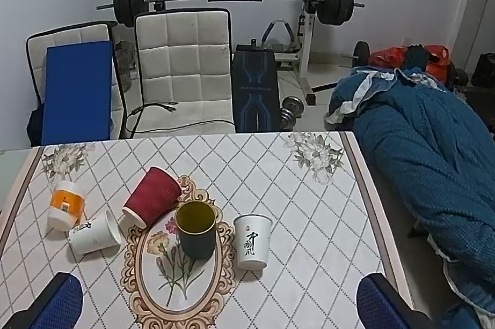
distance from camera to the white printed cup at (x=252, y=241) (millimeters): 562
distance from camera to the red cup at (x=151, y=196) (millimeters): 627
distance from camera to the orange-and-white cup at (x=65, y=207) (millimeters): 612
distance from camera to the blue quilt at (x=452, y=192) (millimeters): 1070
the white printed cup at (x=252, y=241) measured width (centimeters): 6.3
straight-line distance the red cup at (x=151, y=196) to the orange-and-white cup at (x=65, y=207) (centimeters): 18.0
